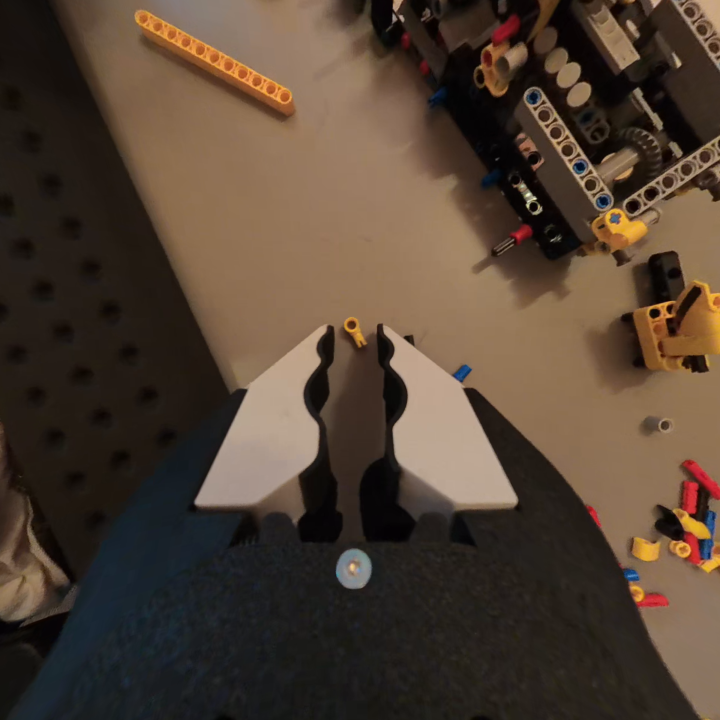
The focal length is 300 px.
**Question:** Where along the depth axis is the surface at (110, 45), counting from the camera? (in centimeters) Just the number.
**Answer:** 15.8

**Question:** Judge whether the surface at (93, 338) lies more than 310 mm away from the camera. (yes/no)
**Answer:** no

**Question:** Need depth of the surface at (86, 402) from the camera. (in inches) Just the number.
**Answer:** 5.5

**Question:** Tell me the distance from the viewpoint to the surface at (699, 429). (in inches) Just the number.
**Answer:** 6.2

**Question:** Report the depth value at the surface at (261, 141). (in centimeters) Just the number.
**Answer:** 15.9

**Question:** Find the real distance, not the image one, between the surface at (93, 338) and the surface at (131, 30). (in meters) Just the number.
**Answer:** 0.163

